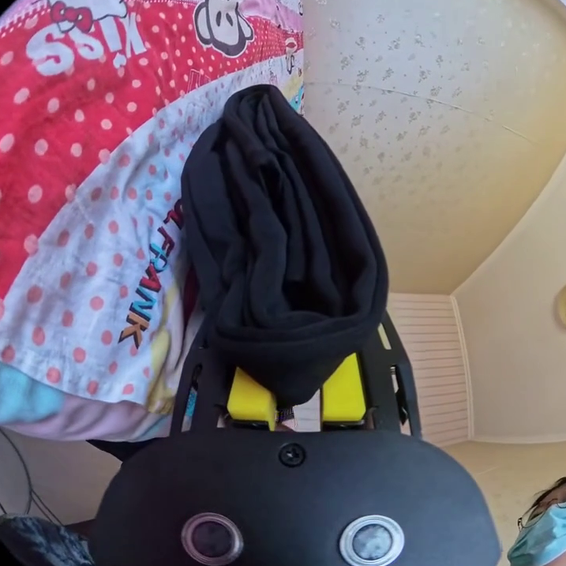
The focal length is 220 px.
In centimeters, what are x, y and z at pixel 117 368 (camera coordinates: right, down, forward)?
(-12.4, 6.2, 13.4)

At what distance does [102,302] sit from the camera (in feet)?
0.40

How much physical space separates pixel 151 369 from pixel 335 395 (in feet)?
0.54

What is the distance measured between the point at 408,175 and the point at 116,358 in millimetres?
1767

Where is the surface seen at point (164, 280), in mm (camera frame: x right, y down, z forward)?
(-108, -2, 189)

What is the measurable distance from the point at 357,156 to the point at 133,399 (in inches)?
63.78

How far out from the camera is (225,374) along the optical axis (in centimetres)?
7.4

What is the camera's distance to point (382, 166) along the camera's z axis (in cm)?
132.4

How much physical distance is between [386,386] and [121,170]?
0.20 meters

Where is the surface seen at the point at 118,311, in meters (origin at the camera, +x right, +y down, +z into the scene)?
(-0.119, 0.020, 0.137)

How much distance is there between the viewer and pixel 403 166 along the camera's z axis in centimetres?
128.1

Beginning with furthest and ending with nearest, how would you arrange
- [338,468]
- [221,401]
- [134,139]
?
[134,139] → [221,401] → [338,468]

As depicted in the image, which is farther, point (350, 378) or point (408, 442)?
point (350, 378)

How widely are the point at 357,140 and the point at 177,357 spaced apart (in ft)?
5.00

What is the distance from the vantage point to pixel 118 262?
0.14 metres

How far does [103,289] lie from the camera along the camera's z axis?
0.410ft

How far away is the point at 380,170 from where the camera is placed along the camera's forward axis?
1357 millimetres

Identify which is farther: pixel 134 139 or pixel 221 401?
pixel 134 139

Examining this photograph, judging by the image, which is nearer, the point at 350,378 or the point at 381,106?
the point at 350,378

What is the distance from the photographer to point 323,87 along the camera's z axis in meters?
0.97

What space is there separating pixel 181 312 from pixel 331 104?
142.6cm

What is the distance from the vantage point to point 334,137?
1.23 m

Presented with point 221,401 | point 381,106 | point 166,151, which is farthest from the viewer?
point 381,106
